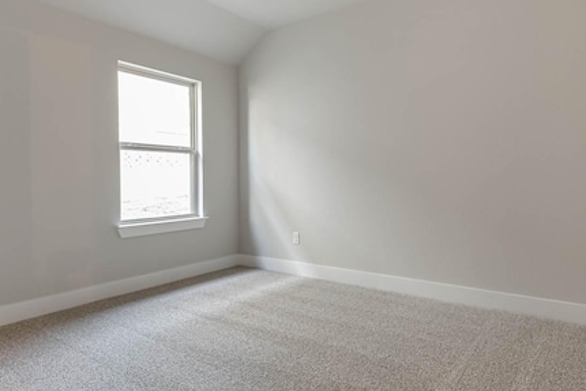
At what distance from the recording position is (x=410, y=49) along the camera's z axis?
311 cm

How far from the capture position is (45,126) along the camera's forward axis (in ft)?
10.1

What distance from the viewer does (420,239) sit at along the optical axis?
3.16 meters

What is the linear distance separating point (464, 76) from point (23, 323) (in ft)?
12.3

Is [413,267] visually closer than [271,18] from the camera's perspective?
Yes

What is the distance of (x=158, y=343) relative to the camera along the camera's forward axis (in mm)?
2502

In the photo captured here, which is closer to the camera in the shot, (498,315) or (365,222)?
(498,315)

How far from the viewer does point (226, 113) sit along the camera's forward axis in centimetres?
436

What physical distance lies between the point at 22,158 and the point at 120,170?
734mm

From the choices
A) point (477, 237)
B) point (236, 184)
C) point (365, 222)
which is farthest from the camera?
point (236, 184)

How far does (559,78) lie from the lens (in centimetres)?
241

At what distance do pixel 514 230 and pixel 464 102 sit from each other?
1.07m

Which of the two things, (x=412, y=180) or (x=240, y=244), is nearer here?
(x=412, y=180)

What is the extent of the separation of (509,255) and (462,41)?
5.65ft

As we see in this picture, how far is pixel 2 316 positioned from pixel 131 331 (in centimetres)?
99

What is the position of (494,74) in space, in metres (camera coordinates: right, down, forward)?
(1.55, -0.93, 2.68)

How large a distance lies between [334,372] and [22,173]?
2632 millimetres

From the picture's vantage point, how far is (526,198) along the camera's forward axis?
2607 millimetres

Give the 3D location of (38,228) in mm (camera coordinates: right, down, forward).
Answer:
(-1884, 234, 3098)

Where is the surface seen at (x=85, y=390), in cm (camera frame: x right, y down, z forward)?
(-98, 94, 200)

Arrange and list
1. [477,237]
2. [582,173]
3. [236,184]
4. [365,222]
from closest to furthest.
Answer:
[582,173]
[477,237]
[365,222]
[236,184]

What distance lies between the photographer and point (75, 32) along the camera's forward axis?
126 inches

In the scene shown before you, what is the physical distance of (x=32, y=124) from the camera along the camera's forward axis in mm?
3023
